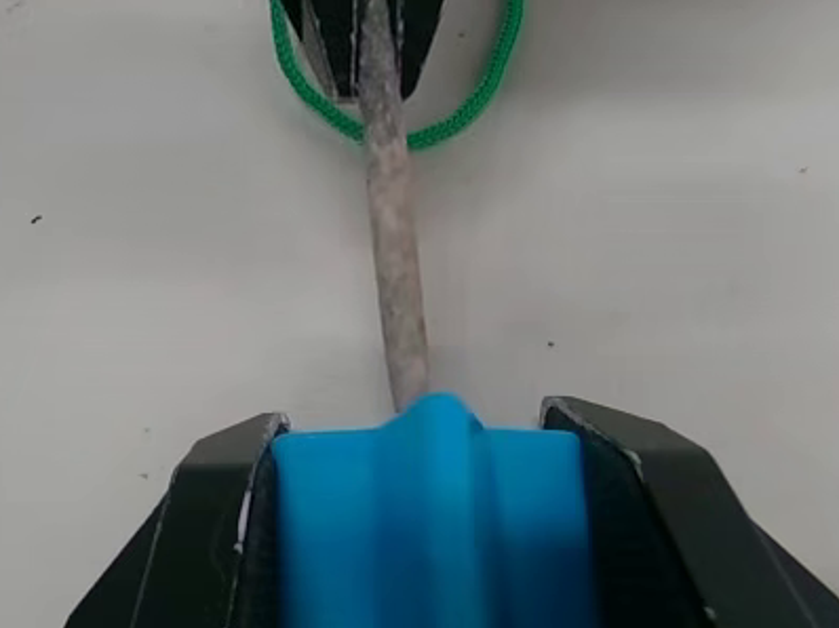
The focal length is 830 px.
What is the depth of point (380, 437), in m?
0.083
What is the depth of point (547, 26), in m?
0.127
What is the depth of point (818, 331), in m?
0.106
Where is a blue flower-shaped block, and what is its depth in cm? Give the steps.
Location: (433, 570)
Edges: (281, 566), (591, 559)
Apparent size = √((591 - 281)² + (566 - 559)²) = 310 px
Actual size ≈ 3.0 cm
Depth = focal length × actual size / apparent size = 830 × 3.0 / 310 = 8.0 cm
